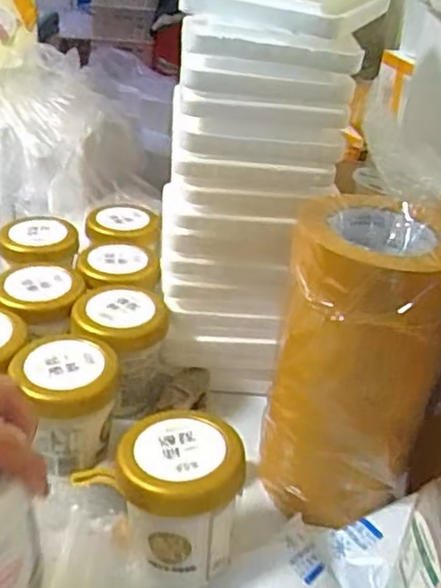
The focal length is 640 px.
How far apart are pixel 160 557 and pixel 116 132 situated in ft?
3.870

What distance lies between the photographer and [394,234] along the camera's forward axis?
49.2 cm

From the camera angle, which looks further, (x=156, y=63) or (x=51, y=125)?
(x=156, y=63)

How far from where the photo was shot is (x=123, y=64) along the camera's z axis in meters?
2.622

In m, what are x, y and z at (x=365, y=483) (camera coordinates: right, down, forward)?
(0.113, 0.146, 0.510)

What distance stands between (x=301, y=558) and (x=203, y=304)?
24.6 cm

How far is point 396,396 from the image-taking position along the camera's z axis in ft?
1.551

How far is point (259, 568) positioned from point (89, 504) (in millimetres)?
149

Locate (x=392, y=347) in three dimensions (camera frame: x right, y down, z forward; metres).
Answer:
(0.120, 0.037, 0.452)

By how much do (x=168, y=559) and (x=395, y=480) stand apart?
182 millimetres

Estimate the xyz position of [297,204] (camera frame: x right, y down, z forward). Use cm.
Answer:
(6.9, -8.0, 56.7)

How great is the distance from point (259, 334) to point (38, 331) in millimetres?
212

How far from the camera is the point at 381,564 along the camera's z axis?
1.567 ft

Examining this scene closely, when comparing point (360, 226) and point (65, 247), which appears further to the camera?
point (65, 247)

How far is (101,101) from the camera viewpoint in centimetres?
142.3

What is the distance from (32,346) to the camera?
1.828 ft

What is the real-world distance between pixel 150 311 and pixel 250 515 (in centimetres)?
20.1

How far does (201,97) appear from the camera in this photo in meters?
0.519

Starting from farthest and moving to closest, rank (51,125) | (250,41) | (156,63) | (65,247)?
(156,63)
(51,125)
(65,247)
(250,41)

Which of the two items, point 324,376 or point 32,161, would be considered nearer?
point 324,376

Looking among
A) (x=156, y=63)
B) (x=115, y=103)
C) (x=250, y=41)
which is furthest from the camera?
(x=156, y=63)

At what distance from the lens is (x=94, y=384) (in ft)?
1.703

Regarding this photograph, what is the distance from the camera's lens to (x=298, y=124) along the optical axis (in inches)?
20.91
